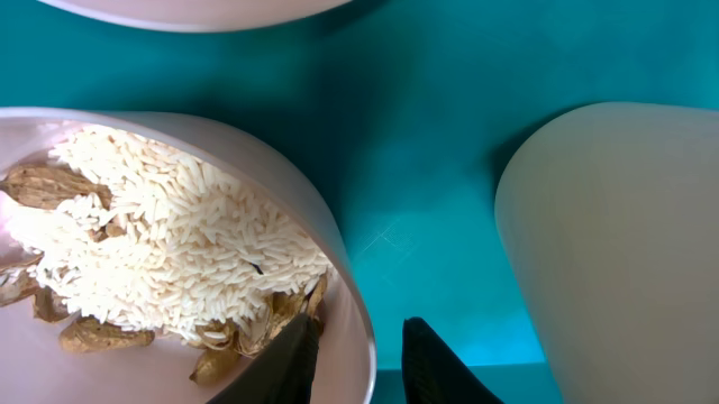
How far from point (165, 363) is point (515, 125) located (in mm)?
148

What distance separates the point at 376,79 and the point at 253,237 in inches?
2.25

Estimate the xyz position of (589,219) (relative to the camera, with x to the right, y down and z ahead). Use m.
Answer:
(0.044, 0.003, 0.070)

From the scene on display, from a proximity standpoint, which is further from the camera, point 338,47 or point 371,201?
point 371,201

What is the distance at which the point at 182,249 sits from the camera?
101 mm

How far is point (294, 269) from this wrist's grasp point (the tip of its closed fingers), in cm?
2.9

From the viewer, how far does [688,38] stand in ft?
0.319

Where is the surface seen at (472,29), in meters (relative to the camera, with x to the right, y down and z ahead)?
(0.030, -0.047, 0.097)

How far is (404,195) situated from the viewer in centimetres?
12.0

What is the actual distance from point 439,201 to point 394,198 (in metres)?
0.015

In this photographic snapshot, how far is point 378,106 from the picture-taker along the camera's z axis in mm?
107

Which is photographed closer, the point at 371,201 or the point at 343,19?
the point at 343,19

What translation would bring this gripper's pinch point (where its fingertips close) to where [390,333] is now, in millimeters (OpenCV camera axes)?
(13, 19, 53)

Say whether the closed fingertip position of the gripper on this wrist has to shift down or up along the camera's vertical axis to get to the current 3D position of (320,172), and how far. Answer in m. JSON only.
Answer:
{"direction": "up", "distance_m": 0.044}

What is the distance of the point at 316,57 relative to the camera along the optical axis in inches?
4.00

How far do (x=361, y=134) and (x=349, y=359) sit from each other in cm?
6.7

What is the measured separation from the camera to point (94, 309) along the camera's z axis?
11.3cm

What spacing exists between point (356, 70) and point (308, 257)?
57 mm

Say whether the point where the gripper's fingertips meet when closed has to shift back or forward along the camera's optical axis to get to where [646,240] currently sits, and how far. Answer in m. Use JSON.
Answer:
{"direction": "back", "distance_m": 0.038}

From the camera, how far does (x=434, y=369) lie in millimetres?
65

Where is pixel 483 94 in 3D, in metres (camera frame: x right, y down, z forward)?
(0.035, -0.031, 0.105)

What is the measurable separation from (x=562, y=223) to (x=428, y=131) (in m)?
0.047

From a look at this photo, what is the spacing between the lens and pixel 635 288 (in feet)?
0.181

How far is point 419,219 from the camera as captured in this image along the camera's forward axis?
4.86 inches
